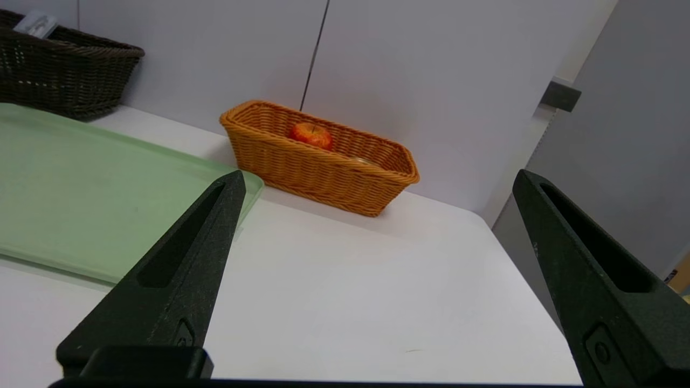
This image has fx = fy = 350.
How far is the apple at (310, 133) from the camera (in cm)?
55.8
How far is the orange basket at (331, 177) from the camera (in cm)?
47.6
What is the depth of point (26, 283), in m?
0.26
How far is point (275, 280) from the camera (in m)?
0.35
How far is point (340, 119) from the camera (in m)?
0.65
